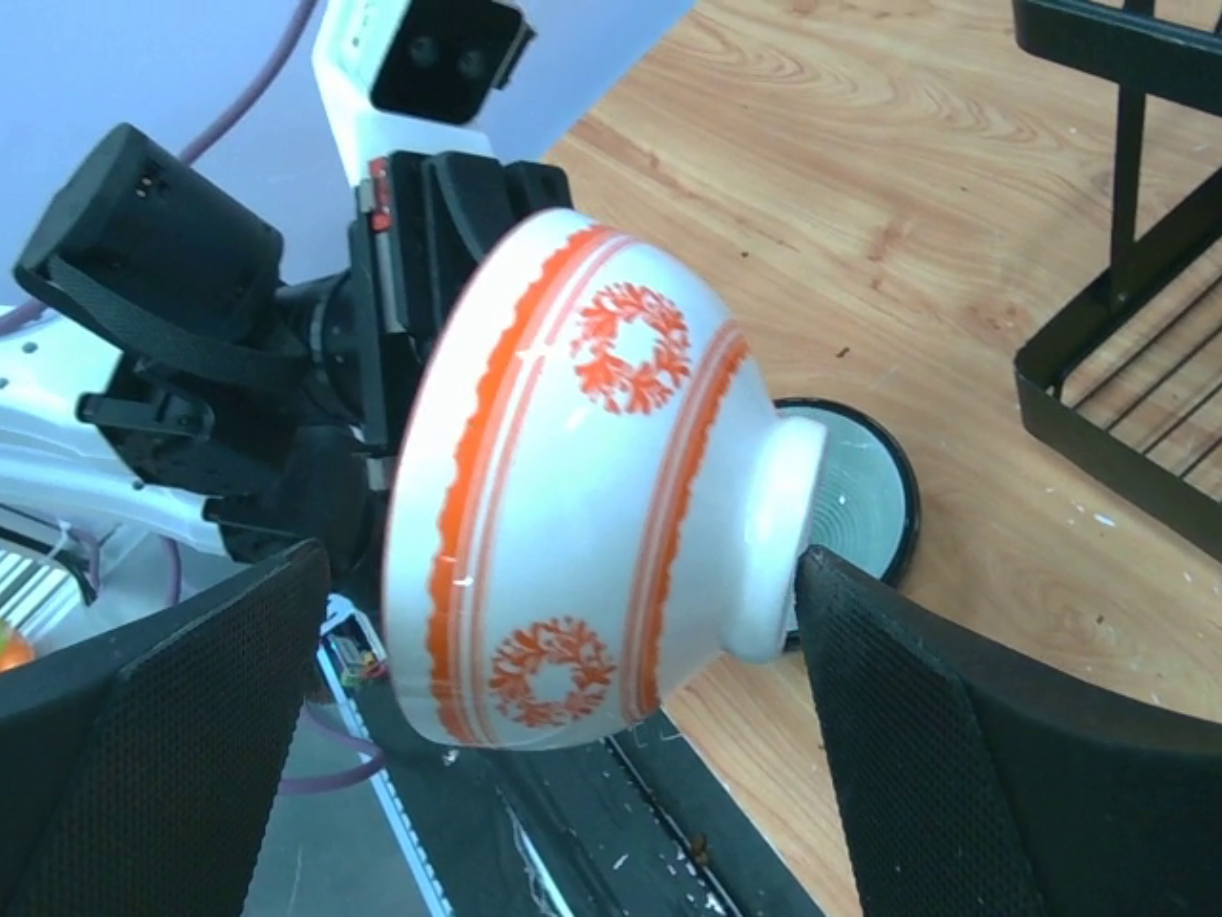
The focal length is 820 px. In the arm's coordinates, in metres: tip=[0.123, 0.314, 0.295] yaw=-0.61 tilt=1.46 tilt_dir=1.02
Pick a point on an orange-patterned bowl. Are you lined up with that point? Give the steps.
Orange-patterned bowl: pixel (608, 469)
Going straight down, the gripper lands at: (878, 813)
Error right in the picture ~ 0.020 m (as if seen from straight overhead; perspective puts the point's pixel left of the landing spot)
Error up in the picture ~ 0.002 m
Picture right, in the arm's axes = (cos(yaw), sin(yaw)) = (cos(-0.61), sin(-0.61)) = (0.820, -0.573)
Picture up, in the arm's axes = (-sin(yaw), cos(yaw)) = (0.573, 0.820)
Move = error right * picture right + error up * picture up = 0.020 * (0.820, -0.573) + 0.002 * (0.573, 0.820) = (0.018, -0.010) m
Goal = tip + move = (0.123, 0.314) + (0.018, -0.010) = (0.141, 0.304) m
Distance to move = sqrt(0.018**2 + (-0.010)**2) = 0.021 m
Lined up (within 0.02 m)? 0.021 >= 0.02, so no
